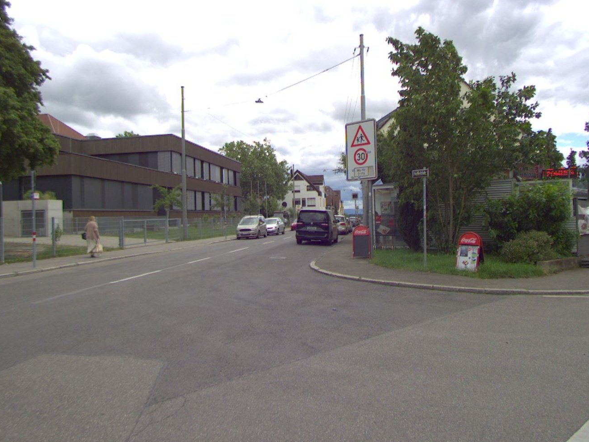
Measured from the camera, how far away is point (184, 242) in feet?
87.2

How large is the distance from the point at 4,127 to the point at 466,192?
624 inches

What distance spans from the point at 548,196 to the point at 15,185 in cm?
3302

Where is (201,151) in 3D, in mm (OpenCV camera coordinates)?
(-11793, -8537, 55888)

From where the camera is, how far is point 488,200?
16141mm

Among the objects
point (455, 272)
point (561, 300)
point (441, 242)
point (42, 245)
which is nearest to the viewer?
point (561, 300)

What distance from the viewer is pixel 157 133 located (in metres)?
47.2

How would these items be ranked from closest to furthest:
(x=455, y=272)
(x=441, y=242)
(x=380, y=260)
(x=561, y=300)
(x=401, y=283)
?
(x=561, y=300) < (x=401, y=283) < (x=455, y=272) < (x=380, y=260) < (x=441, y=242)

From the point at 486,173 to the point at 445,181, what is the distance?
57.7 inches

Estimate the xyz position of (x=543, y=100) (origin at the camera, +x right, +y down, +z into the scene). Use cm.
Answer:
(764, -357, 1409)

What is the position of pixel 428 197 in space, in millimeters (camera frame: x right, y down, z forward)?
(4266, -739, 14549)

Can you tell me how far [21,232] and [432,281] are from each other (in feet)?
90.9

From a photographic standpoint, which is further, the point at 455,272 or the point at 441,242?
the point at 441,242

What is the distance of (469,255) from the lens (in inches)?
477

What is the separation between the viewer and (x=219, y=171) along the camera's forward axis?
2547 inches

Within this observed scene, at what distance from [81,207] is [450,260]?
27.8 meters

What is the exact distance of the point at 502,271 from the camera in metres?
11.7

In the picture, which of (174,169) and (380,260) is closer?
(380,260)

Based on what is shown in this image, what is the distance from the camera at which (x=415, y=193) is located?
591 inches

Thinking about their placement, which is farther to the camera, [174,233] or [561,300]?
[174,233]

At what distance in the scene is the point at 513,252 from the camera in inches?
526

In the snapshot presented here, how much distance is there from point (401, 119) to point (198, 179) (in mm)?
43435

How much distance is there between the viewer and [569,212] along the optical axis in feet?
47.4
